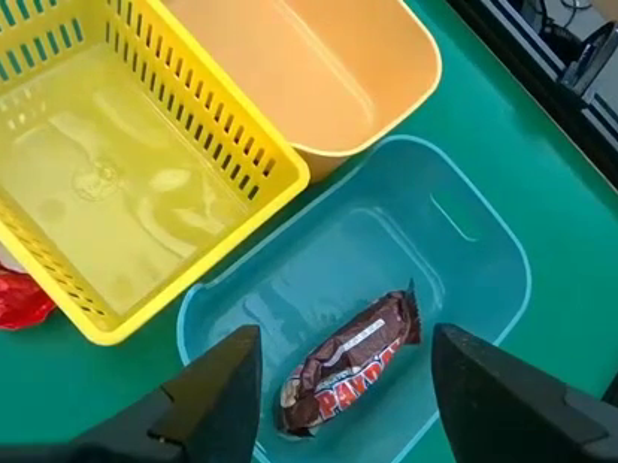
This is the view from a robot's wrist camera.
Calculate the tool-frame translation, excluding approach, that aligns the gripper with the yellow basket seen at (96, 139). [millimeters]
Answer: left: 117; up: 31
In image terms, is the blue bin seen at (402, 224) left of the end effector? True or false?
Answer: False
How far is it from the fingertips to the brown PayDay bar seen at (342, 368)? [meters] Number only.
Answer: 0.112
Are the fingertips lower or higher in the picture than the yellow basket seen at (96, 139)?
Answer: Lower
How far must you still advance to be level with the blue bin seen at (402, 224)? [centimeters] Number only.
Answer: 17.1
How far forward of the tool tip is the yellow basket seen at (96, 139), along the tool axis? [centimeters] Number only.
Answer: 15.7
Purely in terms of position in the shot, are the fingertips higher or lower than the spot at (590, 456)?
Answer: Higher
